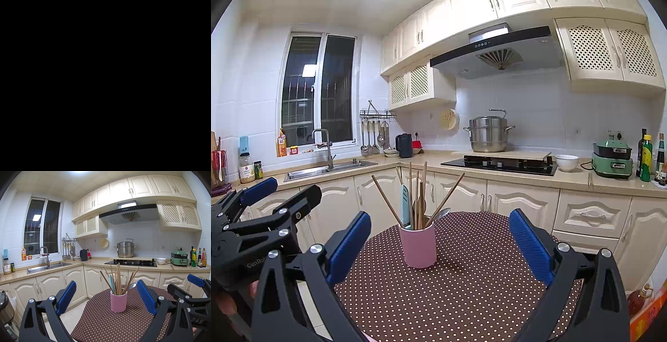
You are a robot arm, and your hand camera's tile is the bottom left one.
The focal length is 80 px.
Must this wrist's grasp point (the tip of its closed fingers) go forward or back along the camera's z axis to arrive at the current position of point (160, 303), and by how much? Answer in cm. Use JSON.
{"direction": "back", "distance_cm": 6.9}

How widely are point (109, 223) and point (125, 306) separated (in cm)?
162.1

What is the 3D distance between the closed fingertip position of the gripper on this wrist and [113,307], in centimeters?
29.5

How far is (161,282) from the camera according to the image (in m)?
0.743

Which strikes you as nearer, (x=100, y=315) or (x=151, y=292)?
(x=151, y=292)

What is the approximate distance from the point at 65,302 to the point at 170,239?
5.024 feet

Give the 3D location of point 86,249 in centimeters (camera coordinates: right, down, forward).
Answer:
(-39.5, -19.0, 159.1)

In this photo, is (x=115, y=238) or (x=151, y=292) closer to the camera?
(x=151, y=292)

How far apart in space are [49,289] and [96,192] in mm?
1859

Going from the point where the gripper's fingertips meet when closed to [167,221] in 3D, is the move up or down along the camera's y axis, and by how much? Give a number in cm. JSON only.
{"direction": "up", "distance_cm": 55.2}

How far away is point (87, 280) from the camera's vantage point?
1.370m

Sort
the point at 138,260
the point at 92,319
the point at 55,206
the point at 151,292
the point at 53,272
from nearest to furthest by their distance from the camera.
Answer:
the point at 151,292
the point at 92,319
the point at 53,272
the point at 138,260
the point at 55,206

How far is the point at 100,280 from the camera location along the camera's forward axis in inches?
47.29

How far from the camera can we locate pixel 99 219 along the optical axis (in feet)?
4.630

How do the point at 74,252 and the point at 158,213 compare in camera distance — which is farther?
the point at 74,252

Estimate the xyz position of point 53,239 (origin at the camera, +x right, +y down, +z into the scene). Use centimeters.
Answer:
(-112.9, -41.7, 143.8)

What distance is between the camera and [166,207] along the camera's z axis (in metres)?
0.729

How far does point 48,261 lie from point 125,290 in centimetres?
137.9

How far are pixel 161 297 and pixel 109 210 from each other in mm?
1563

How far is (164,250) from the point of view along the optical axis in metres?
1.114

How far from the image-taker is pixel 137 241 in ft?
4.517

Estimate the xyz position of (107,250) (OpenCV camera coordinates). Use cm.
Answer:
(3.6, -18.0, 173.9)

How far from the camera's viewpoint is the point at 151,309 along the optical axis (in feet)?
0.219

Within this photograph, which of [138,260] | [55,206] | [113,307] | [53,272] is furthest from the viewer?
[55,206]

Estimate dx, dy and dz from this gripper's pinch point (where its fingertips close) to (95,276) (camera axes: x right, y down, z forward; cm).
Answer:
(-16.6, 23.5, 111.9)

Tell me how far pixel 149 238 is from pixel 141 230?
0.642 ft

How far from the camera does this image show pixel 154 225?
45.15 inches
